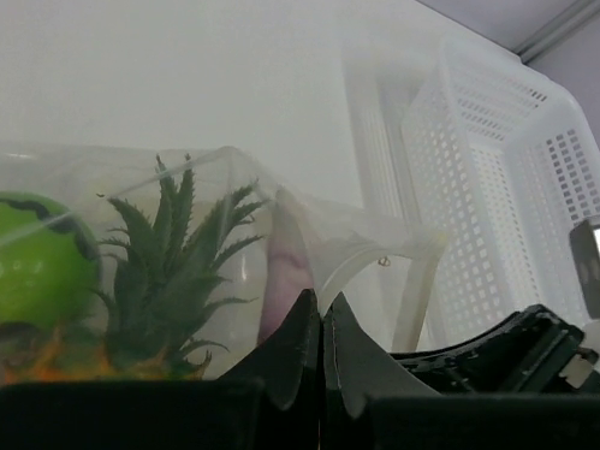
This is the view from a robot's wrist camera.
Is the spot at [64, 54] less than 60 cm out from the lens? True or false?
true

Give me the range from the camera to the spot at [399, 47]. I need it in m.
0.608 m

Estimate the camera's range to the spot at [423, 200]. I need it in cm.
47.3 cm

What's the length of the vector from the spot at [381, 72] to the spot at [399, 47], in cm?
7.1 cm

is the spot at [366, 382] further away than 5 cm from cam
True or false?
true

